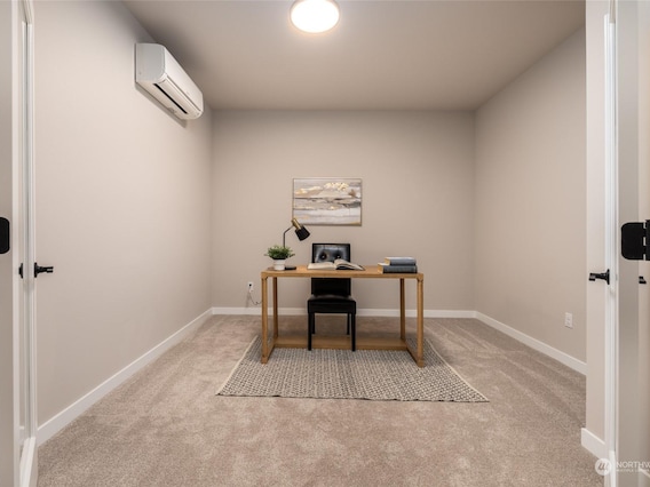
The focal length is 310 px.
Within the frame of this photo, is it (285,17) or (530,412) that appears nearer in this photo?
(530,412)

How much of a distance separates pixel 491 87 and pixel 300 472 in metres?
4.06

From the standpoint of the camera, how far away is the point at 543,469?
1448mm

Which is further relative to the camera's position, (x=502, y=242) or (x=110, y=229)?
(x=502, y=242)

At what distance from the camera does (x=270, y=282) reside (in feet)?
13.2

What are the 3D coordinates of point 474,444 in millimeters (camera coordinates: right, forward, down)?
(755, 1603, 1020)

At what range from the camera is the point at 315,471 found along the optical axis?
54.1 inches

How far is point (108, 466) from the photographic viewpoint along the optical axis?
1.36 m

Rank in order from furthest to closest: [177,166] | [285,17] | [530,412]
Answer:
[177,166] > [285,17] > [530,412]

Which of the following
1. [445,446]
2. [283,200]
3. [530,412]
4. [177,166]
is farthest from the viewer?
[283,200]

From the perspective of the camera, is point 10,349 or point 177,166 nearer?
point 10,349

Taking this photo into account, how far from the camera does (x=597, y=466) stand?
1463mm

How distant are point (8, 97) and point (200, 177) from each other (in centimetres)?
306

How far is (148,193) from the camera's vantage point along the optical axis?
8.32 ft

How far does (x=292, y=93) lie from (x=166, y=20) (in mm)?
1540

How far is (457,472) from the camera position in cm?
140

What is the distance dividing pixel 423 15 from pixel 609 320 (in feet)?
7.73

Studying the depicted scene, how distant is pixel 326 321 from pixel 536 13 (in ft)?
11.3

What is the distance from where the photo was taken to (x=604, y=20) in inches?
57.5

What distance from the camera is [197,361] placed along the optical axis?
8.41 feet

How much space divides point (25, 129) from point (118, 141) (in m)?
1.09

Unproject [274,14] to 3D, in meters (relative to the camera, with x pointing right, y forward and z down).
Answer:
(-0.39, 2.33, -1.74)

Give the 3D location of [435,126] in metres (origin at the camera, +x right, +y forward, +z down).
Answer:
(1.47, 4.21, -1.57)
